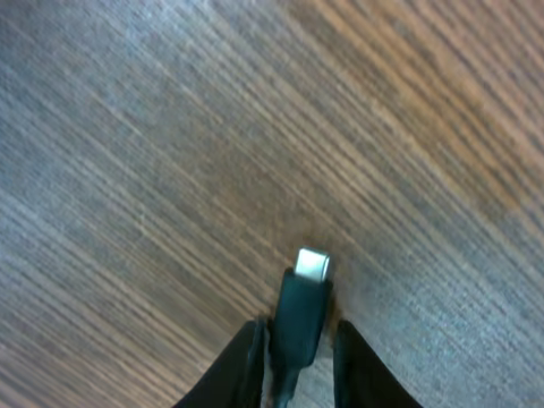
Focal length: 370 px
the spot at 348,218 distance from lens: 3 inches
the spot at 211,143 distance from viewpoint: 3 inches
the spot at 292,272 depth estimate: 4 inches
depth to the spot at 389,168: 3 inches
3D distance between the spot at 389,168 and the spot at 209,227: 2 inches
